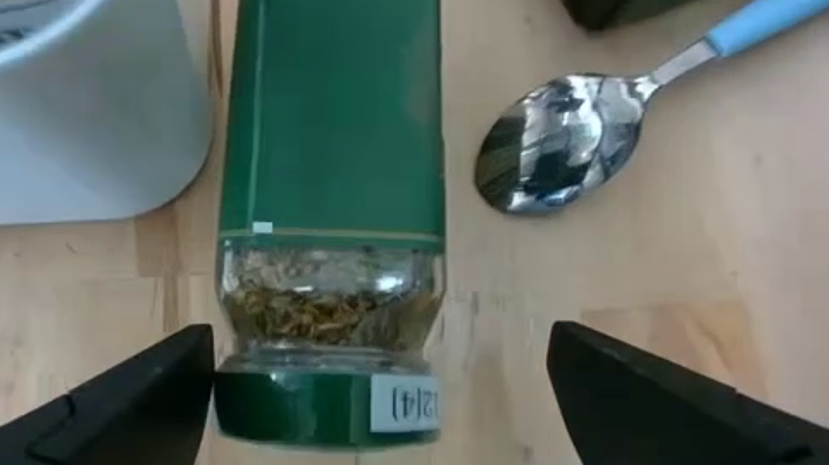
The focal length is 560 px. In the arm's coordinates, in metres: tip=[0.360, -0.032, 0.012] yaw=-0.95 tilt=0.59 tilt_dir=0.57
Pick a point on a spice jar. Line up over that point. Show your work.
Spice jar: at (333, 217)
Spot straight below the gripper: (384, 345)
Offset right in the image ≈ -0.010 m
Offset up in the image ≈ 0.021 m
Image right, in the arm's axes = (cos(yaw), sin(yaw)) = (cos(-0.95), sin(-0.95)) = (0.582, -0.813)
Image up, in the arm's axes = (-sin(yaw), cos(yaw)) = (0.813, 0.582)
Move = offset right × image right + offset up × image up = -0.010 × (0.582, -0.813) + 0.021 × (0.813, 0.582) = (0.011, 0.020) m
Target = tip + move = (0.360, -0.032) + (0.011, 0.020) = (0.371, -0.012) m
Distance to move = √(0.011² + 0.020²) = 0.023 m
Lined up before moving (within 0.02 m)? 0.023 ≥ 0.02, so no
